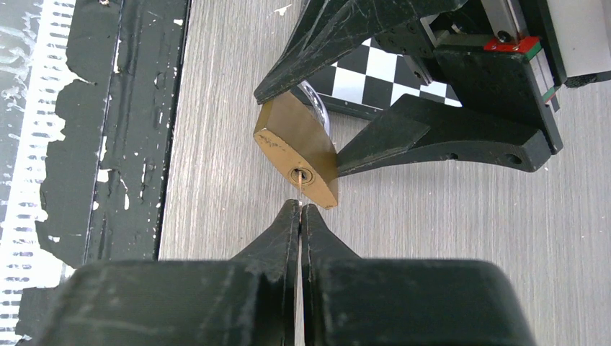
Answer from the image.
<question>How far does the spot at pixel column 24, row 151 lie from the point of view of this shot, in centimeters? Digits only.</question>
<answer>29</answer>
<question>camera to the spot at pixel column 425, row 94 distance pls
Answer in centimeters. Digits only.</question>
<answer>37</answer>
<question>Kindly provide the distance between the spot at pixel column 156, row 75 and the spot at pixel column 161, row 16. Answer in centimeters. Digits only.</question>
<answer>7</answer>
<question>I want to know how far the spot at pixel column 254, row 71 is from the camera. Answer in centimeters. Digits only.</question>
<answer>35</answer>
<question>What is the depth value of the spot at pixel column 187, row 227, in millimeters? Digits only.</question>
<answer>316</answer>
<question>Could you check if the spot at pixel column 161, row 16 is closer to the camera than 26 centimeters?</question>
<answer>no</answer>
